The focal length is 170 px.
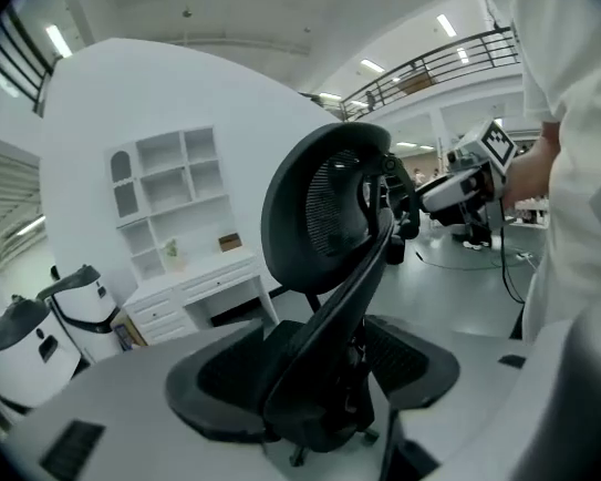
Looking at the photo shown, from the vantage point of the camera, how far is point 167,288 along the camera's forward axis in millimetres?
952

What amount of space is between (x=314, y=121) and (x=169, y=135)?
1.781 meters

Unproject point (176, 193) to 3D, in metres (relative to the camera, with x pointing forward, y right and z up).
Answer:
(1.337, -1.160, 0.423)

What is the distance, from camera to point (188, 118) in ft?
3.991

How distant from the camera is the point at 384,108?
3.193 metres

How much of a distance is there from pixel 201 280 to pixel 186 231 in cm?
64.6

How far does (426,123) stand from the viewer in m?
2.883

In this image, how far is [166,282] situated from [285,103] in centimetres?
228.9

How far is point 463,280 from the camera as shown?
130.2 centimetres

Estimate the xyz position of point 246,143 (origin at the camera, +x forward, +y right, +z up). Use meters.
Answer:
(1.567, -0.584, 1.013)

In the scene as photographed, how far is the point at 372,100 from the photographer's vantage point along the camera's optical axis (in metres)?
3.753

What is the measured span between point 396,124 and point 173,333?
534.1 cm

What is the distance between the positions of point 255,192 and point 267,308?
3.952 feet

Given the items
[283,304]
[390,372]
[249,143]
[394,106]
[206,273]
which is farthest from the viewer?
[394,106]

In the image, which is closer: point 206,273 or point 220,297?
point 206,273

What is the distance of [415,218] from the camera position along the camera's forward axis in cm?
19.4

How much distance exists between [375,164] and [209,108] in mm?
1945

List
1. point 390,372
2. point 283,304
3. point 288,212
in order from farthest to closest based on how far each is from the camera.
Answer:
point 283,304 → point 288,212 → point 390,372

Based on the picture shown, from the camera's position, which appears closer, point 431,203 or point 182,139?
point 431,203

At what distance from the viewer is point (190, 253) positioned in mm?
1458

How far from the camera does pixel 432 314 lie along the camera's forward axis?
1.153m

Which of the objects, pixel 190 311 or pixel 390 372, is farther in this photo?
pixel 190 311

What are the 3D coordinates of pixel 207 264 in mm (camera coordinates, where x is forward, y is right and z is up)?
(1265, -751, -197)
